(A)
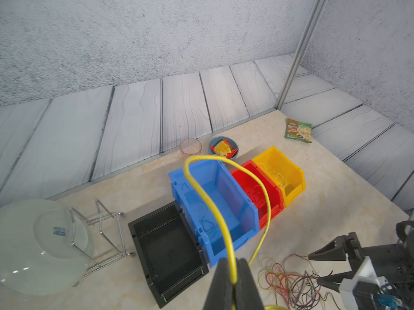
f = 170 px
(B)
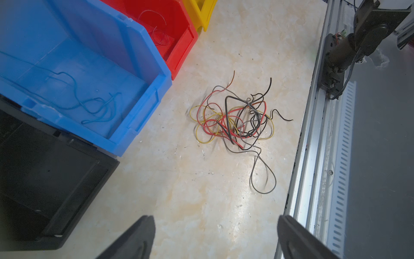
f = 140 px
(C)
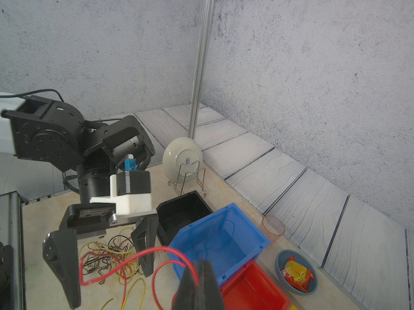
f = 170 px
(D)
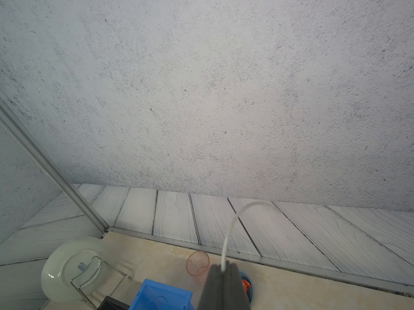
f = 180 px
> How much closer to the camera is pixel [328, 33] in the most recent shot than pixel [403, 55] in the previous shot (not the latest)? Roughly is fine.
13 cm
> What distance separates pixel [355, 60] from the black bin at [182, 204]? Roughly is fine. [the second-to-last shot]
58 cm
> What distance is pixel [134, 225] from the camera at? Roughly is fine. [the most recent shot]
78 cm
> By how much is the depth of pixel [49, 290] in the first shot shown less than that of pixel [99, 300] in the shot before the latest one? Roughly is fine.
10 cm
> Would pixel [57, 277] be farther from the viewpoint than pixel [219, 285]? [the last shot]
yes
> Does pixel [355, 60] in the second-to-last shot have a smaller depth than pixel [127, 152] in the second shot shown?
no
